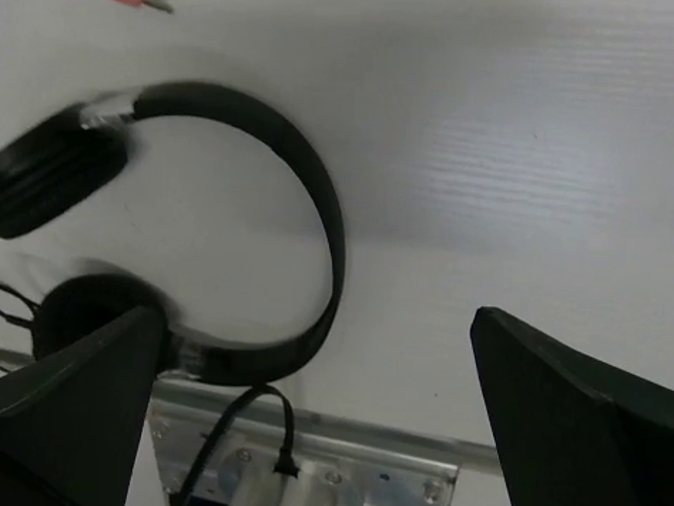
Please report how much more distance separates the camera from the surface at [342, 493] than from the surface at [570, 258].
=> Around 8.3 cm
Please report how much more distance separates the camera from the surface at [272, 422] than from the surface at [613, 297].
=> Around 9.3 cm
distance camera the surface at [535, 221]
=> Around 25.1 cm
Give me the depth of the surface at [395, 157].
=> Around 24.9 cm
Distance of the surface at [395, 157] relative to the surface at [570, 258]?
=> Around 9.2 cm
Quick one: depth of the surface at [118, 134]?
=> Around 27.0 cm
